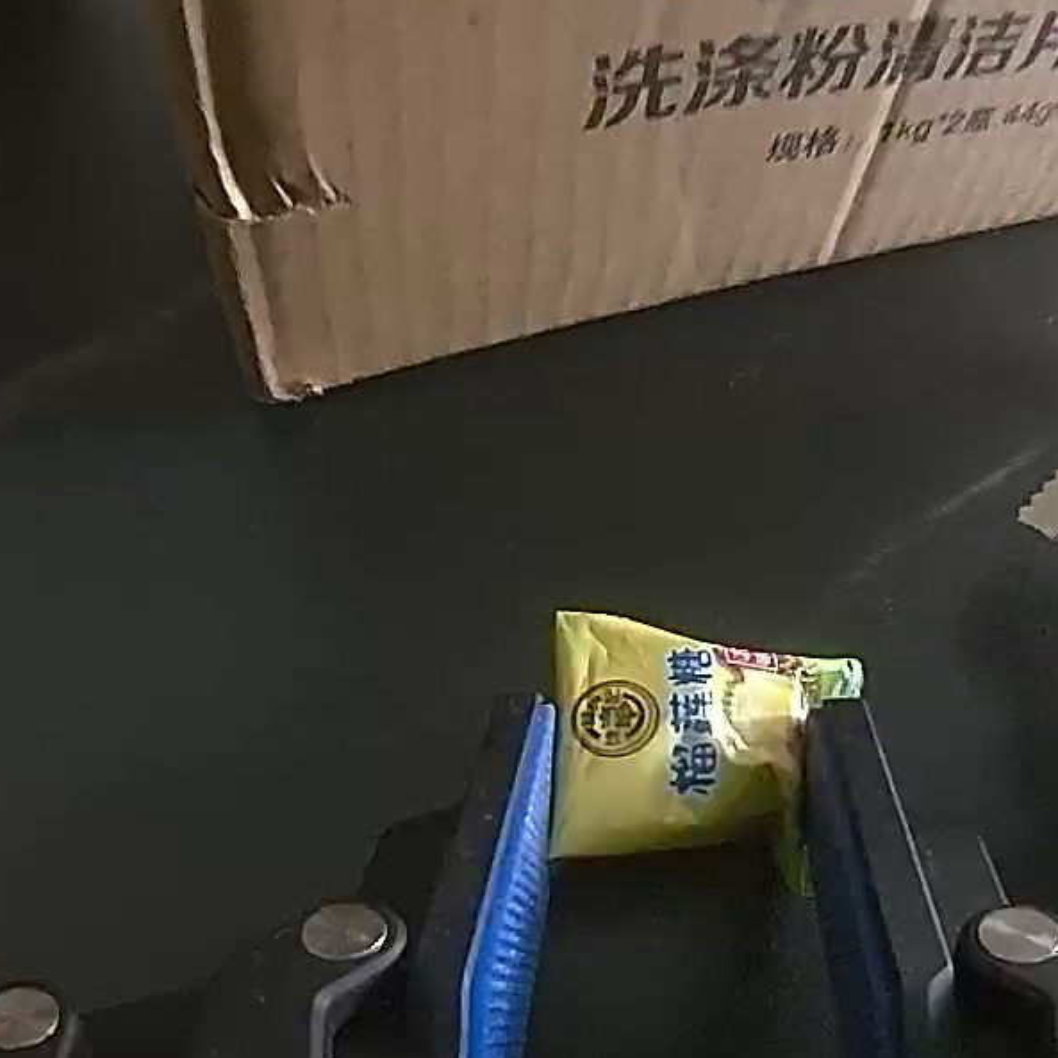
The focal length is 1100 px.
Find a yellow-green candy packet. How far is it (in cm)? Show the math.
Location: (677, 750)
Opposite edges: (705, 843), (709, 644)
Span in the image = √((709 − 705)² + (843 − 644)²) = 199 px
Actual span ≈ 2.3 cm
Distance = focal length × actual span ÷ span in the image = 1100 × 2.3 ÷ 199 = 12.7 cm
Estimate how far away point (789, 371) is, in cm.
18.7
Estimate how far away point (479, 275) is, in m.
0.161
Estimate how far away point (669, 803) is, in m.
0.117
